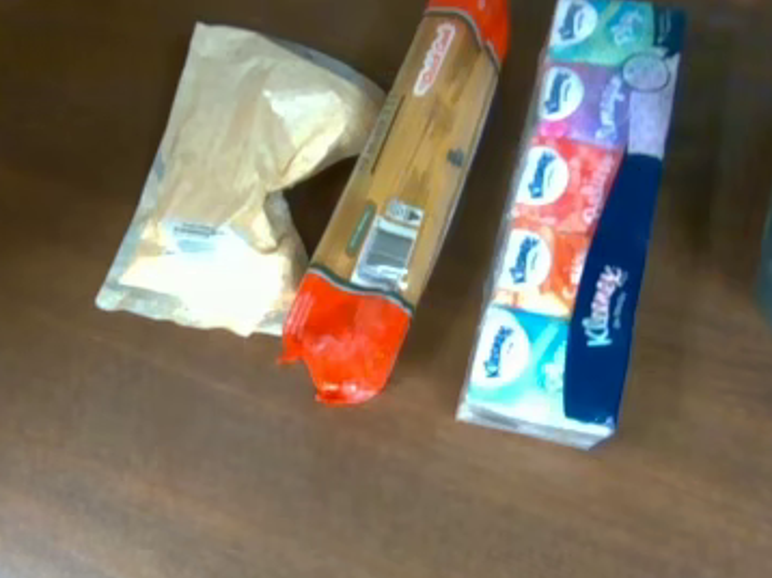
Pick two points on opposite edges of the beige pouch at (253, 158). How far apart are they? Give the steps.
Actual size ≈ 19.3 cm
Endpoints: (194, 325), (295, 45)
Size in the image = sqrt((295 - 194)^2 + (325 - 45)^2) = 298 px
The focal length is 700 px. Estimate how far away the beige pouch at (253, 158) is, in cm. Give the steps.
Distance = focal length * actual size / size in the image = 700 * 19.3 / 298 = 45.3 cm
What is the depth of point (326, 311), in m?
0.380
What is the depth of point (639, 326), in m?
0.403
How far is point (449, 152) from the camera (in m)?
0.418
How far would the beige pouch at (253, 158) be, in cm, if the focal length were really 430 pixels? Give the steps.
Distance = focal length * actual size / size in the image = 430 * 19.3 / 298 = 27.8 cm
